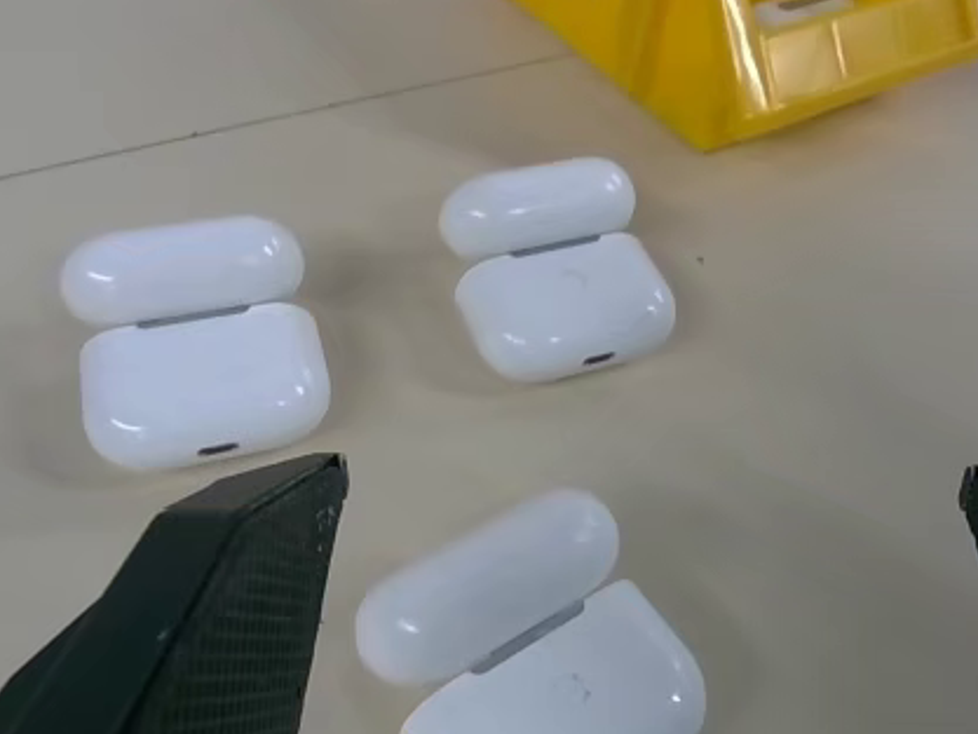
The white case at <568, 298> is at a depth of 0.225 m.
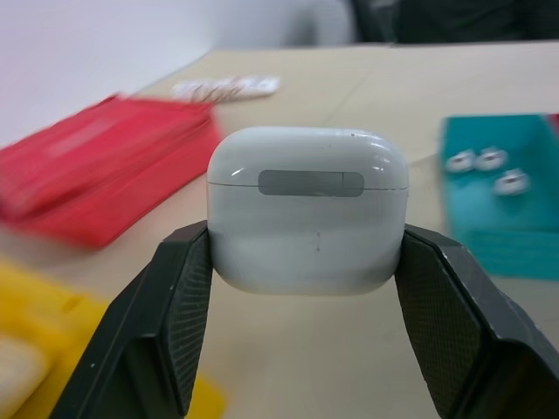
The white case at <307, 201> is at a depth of 0.085 m.
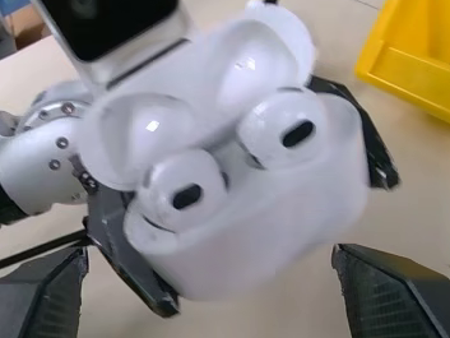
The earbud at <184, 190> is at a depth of 0.113 m.
